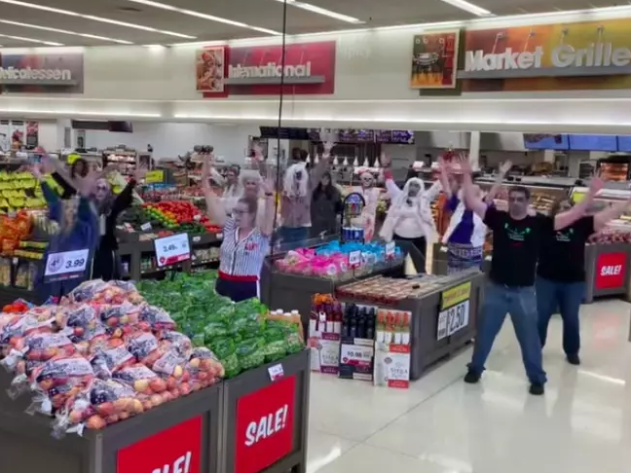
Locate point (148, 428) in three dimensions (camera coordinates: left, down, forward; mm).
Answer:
(729, 840, 3248)

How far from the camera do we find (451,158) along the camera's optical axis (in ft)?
46.7

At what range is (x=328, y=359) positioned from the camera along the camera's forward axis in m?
6.53

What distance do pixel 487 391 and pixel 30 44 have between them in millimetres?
17507

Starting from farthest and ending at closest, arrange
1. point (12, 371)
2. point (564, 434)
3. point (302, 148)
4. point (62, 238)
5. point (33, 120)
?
point (33, 120)
point (302, 148)
point (62, 238)
point (564, 434)
point (12, 371)

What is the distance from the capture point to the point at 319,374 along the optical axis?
21.5ft

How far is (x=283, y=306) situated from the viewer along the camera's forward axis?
23.3ft

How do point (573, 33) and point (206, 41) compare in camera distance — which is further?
point (206, 41)

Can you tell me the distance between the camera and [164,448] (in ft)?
11.1

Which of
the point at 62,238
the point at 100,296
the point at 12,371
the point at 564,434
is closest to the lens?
the point at 12,371

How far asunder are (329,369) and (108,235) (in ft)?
8.35

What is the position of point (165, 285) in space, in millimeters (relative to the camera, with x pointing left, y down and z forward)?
(996, 326, 4930)

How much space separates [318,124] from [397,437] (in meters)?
11.9

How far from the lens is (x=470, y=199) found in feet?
19.9

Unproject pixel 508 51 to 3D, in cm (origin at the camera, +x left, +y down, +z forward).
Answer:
(-349, -335, 1358)

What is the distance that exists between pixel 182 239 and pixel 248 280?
0.66 m

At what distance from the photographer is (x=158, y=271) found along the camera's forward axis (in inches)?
385

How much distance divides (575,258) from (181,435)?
15.7 ft

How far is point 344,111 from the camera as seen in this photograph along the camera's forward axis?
53.7 feet

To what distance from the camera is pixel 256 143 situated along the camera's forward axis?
17.5 meters

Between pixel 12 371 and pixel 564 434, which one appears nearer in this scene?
pixel 12 371

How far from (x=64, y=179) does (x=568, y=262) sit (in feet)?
16.3

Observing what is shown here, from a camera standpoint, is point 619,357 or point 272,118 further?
point 272,118
